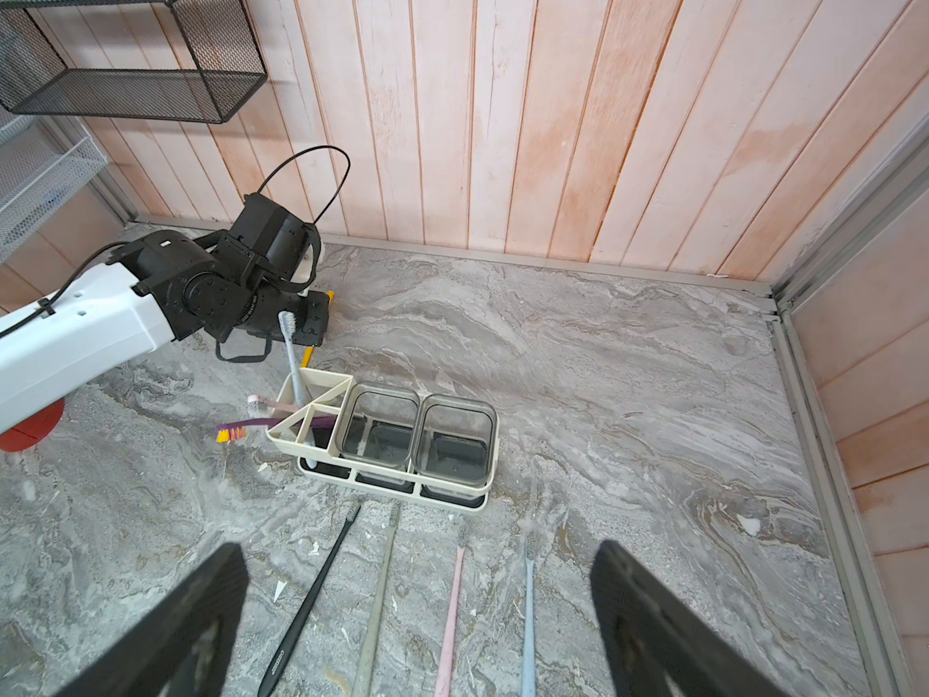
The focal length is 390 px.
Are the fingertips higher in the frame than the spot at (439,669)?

Yes

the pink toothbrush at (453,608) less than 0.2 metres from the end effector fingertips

No

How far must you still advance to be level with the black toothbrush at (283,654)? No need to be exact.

15 centimetres

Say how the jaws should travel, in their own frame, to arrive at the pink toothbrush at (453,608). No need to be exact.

Right: 3 centimetres, down: 31 centimetres, forward: 18 centimetres

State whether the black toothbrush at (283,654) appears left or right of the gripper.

Left

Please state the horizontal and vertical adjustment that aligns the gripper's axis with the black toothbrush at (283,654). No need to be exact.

Left: 14 centimetres, down: 34 centimetres

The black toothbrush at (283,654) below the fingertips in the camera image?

Yes

